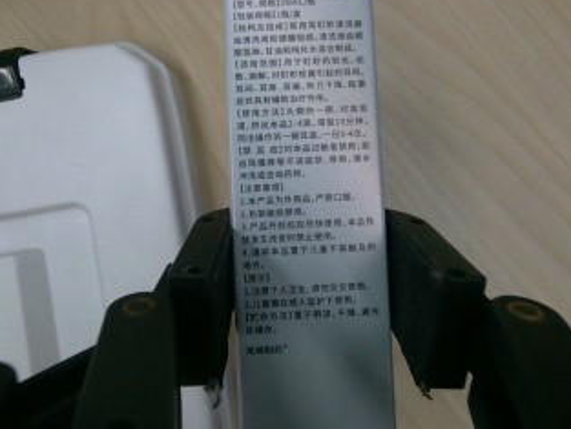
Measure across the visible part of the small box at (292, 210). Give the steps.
Real span ≈ 2.9 cm
Endpoints: (230, 213), (381, 206)
Span in the image = √((381 - 230)² + (213 - 206)²) = 151 px
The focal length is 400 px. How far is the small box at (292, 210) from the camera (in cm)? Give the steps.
Distance from the camera = focal length · real span / span in the image = 400 · 2.9 / 151 = 7.7 cm
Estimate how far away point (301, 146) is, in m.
0.076
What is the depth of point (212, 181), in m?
0.177
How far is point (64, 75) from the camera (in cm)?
15.1
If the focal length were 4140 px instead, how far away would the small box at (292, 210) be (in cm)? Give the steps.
Distance from the camera = focal length · real span / span in the image = 4140 · 2.9 / 151 = 79.5 cm
